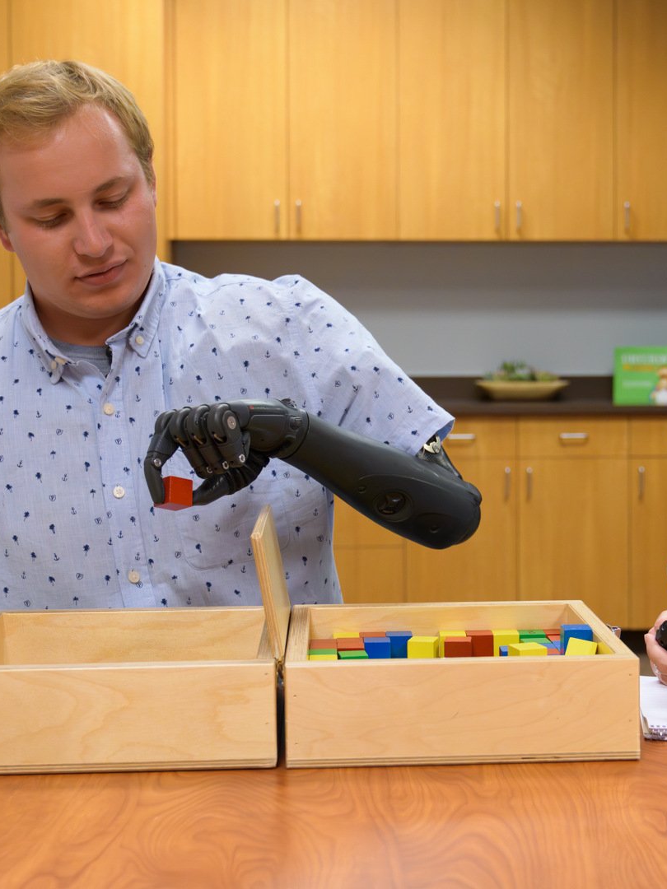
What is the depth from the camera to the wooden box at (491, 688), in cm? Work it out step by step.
Edges: (284, 688), (639, 681)
True span parallel to the image plane ≈ 30.8 cm
Span in pixels = √((639 − 284)² + (688 − 681)²) = 355 px
Focal length ≈ 1180 px
Depth = focal length × true span ÷ span in pixels = 1180 × 30.8 ÷ 355 = 102.4 cm
